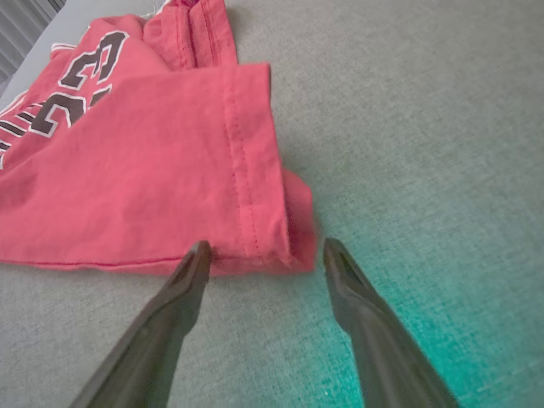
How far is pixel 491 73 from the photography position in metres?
0.121

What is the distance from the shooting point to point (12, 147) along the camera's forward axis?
0.194 m

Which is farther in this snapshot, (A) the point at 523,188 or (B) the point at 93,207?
(B) the point at 93,207

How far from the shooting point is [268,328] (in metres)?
0.099

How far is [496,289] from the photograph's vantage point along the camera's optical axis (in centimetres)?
8.6

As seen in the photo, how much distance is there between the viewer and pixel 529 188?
0.095 metres

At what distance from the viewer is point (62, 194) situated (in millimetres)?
140

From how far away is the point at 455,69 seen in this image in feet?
0.419

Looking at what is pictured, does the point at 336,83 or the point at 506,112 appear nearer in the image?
the point at 506,112

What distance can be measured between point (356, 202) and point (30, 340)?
0.164 metres

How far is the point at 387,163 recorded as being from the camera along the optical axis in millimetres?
115

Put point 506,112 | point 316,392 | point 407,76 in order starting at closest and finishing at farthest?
point 316,392, point 506,112, point 407,76

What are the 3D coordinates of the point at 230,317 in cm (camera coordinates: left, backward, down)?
(1.6, -10.4, 4.4)

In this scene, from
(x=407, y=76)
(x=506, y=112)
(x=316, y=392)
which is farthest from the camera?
(x=407, y=76)

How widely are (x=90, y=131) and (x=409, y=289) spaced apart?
151 mm

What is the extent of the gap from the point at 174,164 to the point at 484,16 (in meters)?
0.162

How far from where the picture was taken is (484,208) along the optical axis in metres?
0.097

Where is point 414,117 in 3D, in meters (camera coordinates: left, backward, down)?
(-0.060, -0.122, -0.036)

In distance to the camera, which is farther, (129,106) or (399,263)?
(129,106)

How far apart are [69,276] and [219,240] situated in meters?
0.088

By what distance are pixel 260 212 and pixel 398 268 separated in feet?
0.170

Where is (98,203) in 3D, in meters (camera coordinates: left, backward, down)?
(0.081, -0.128, 0.000)

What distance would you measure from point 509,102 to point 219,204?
0.120 meters
